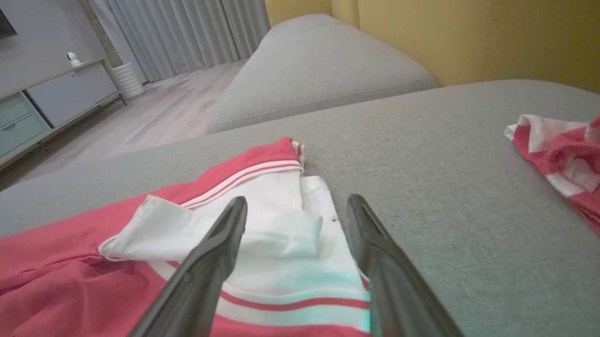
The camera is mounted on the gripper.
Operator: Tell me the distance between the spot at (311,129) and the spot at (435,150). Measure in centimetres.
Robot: 14.7 cm
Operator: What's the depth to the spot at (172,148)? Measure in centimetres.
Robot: 38.2 cm
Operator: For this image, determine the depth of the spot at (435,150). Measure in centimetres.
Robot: 23.6 cm
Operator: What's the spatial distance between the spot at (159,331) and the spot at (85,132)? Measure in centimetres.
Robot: 280.4 cm
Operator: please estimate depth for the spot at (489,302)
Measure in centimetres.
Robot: 12.7 cm
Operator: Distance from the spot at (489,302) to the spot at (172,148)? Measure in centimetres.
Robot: 40.5 cm
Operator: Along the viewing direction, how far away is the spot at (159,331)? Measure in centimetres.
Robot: 5.3 cm
